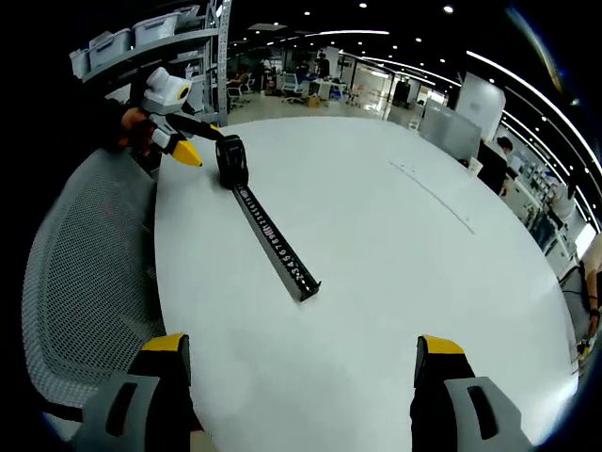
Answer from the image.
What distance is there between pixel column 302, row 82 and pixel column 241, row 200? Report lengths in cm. 468.8 cm.
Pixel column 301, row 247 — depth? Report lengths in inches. 10.4 in.
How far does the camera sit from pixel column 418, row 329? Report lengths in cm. 19.9 cm.
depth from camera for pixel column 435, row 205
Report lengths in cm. 38.2 cm.
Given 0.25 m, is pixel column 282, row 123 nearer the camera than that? Nope.
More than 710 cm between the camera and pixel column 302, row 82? Nope.
